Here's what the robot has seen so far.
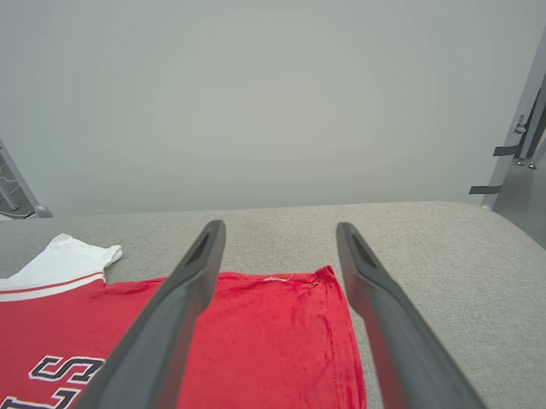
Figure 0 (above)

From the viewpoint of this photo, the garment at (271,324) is 26.4 cm away.
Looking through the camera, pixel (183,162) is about 58.5 cm away.
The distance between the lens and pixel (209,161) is 58.0 cm.
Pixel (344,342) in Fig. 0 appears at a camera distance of 24.4 cm.
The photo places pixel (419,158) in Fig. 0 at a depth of 56.5 cm.
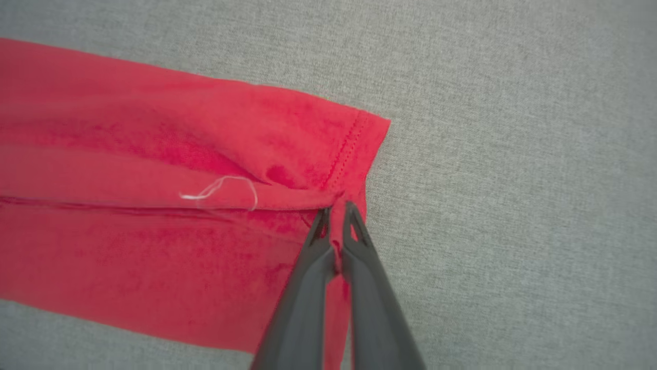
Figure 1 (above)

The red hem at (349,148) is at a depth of 12.9 cm.
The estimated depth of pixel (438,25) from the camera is 14.8 cm.
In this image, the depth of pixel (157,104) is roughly 12.1 cm.
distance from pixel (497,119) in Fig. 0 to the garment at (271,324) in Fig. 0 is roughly 56.8 cm
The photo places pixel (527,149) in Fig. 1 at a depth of 13.9 cm.
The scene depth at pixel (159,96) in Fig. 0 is 51.7 cm.
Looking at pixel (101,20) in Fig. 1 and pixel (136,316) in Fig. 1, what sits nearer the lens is pixel (136,316) in Fig. 1.
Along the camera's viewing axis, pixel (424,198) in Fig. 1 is 13.3 cm out.
